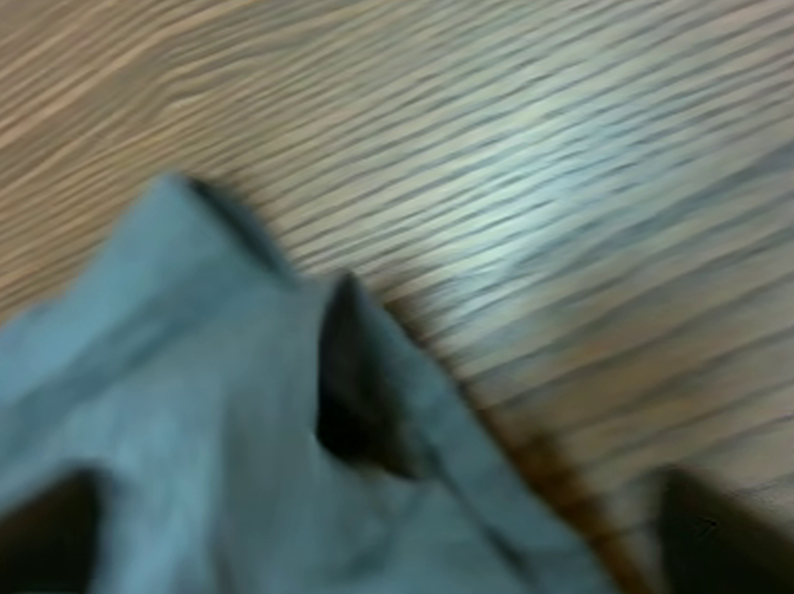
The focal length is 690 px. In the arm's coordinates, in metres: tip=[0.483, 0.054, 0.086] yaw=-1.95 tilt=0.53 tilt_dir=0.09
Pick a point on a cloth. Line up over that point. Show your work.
Cloth: pixel (145, 382)
Spot straight below the gripper: (468, 391)
Gap right in the image ≈ -0.095 m
Gap up in the image ≈ -0.002 m
Image right, in the arm's axes = (cos(yaw), sin(yaw)) = (cos(-1.95), sin(-1.95)) = (-0.370, -0.929)
Image up, in the arm's axes = (-sin(yaw), cos(yaw)) = (0.929, -0.370)
Move = gap right · image right + gap up · image up = -0.095 · (-0.370, -0.929) + (-0.002) · (0.929, -0.370) = (0.033, 0.089) m
Goal = tip + move = (0.483, 0.054) + (0.033, 0.089) = (0.516, 0.143) m
Length of the move = √(0.033² + 0.089²) = 0.095 m
Lined up already (within 0.02 m)? 0.095 ≥ 0.02, so no
